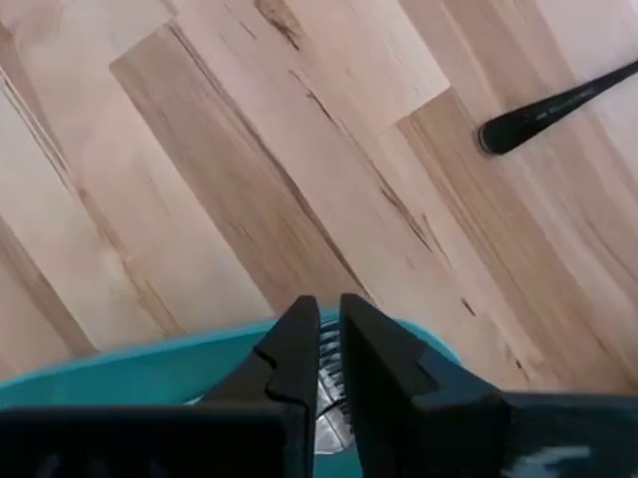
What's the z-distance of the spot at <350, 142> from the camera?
21.4 cm
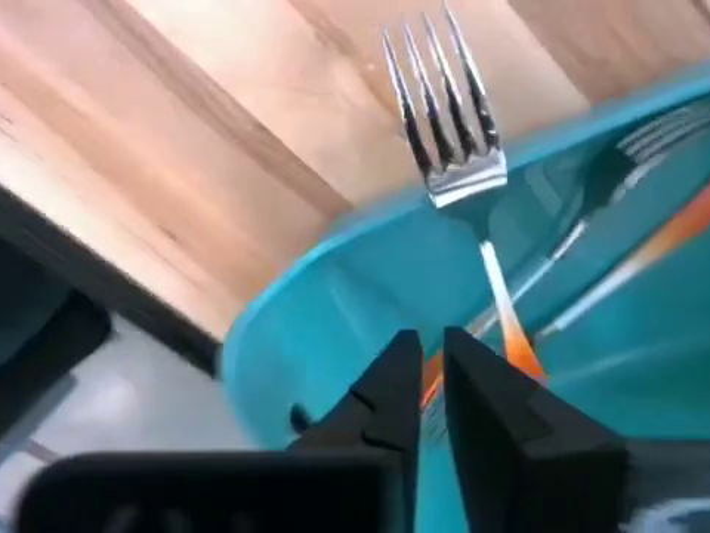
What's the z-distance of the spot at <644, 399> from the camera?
20.2 cm
